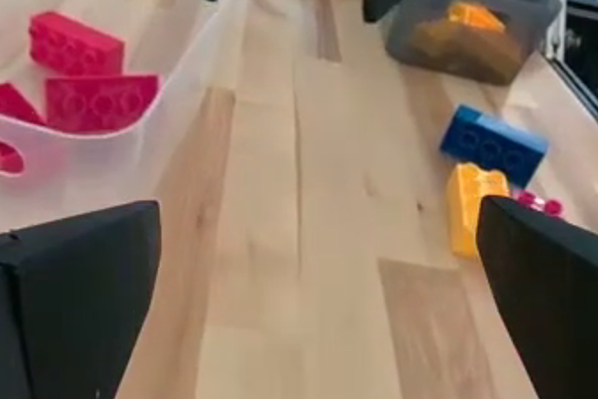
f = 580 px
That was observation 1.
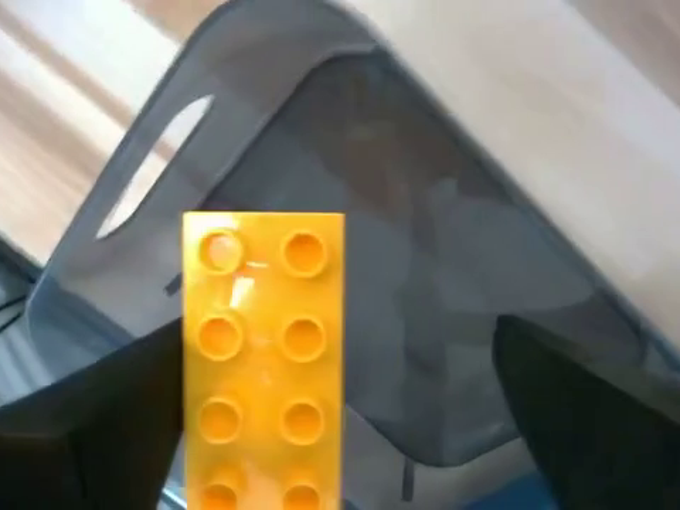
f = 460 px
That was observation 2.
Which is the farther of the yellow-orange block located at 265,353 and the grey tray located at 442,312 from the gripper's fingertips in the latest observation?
grey tray
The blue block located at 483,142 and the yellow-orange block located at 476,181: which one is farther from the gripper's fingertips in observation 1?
blue block
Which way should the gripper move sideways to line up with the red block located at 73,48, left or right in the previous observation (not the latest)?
left
